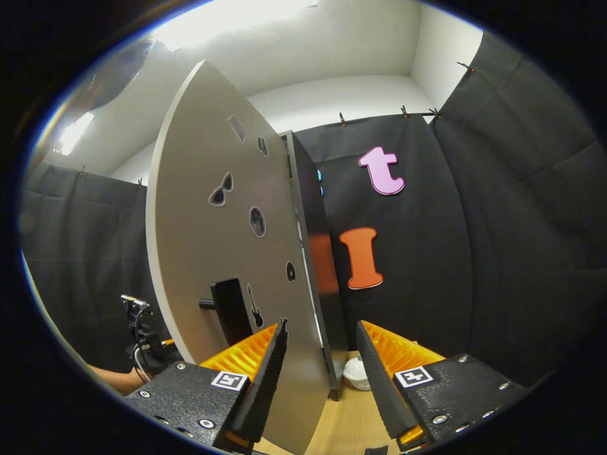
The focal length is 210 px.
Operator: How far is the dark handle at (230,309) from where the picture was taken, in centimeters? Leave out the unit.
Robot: 12.9
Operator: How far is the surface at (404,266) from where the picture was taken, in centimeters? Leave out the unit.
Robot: 71.2
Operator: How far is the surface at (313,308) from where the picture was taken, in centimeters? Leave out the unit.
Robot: 40.7
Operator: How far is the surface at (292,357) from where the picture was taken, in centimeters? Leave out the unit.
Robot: 25.4
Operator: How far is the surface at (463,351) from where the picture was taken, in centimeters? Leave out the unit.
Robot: 54.2
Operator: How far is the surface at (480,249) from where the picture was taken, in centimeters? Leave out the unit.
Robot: 59.0
